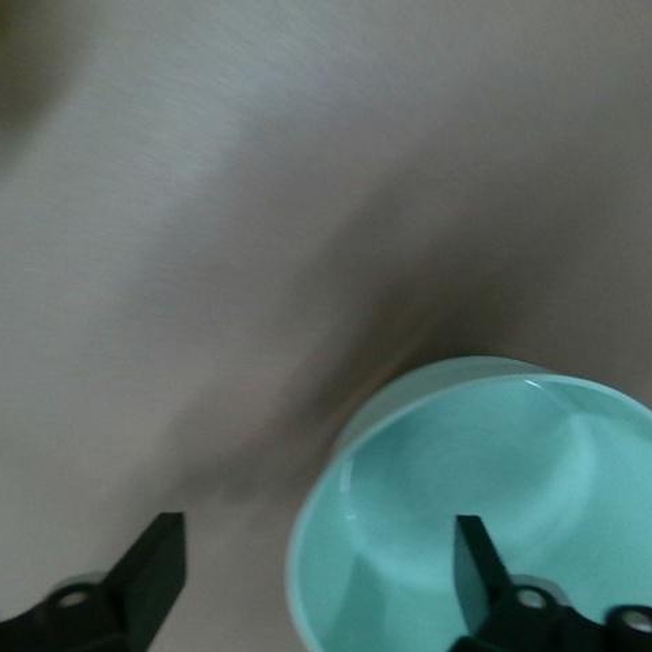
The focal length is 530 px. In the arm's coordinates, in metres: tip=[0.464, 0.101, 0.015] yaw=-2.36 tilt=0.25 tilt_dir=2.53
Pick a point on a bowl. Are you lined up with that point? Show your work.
Bowl: pixel (501, 511)
Going straight down, the gripper lands at: (321, 512)
Gap right in the image ≈ 0.067 m
Gap up in the image ≈ -0.018 m
Image right, in the arm's axes = (cos(yaw), sin(yaw)) = (cos(-2.36), sin(-2.36)) = (-0.710, -0.704)
Image up, in the arm's axes = (-sin(yaw), cos(yaw)) = (0.704, -0.710)
Move = gap right × image right + gap up × image up = 0.067 × (-0.710, -0.704) + (-0.018) × (0.704, -0.710) = (-0.060, -0.034) m
Target = tip + move = (0.464, 0.101) + (-0.060, -0.034) = (0.404, 0.067) m
Distance to move = √((-0.060)² + (-0.034)²) = 0.069 m
Lined up (within 0.02 m)? 0.069 ≥ 0.02, so no
